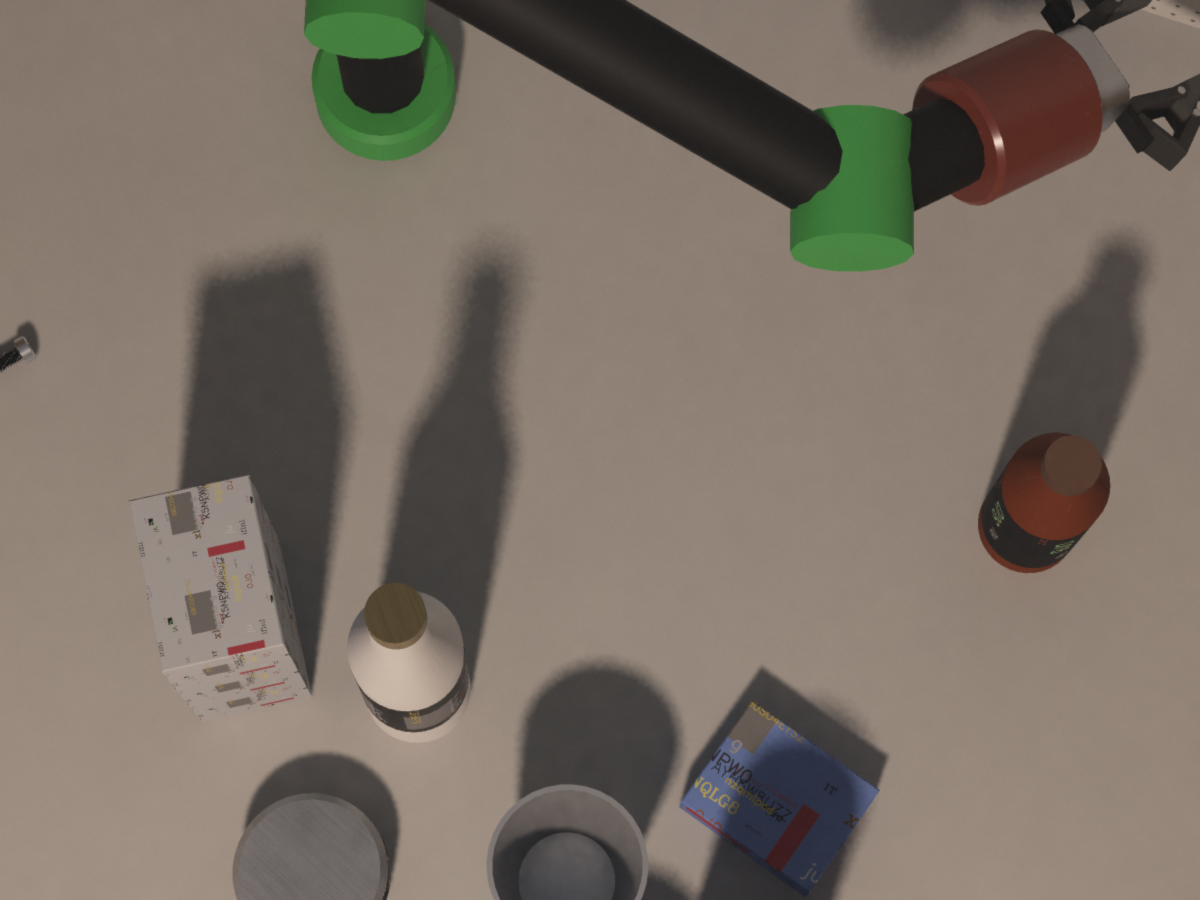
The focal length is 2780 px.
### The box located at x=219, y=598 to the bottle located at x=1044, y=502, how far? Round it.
Roughly 44 cm

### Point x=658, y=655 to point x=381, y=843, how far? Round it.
Roughly 19 cm

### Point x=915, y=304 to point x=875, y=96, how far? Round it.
Roughly 13 cm

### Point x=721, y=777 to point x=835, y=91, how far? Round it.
Roughly 42 cm

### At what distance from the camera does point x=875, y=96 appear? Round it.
Roughly 167 cm

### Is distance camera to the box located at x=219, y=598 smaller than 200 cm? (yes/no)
Yes

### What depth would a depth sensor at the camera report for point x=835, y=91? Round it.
Roughly 167 cm

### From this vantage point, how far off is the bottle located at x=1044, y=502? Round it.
Roughly 148 cm

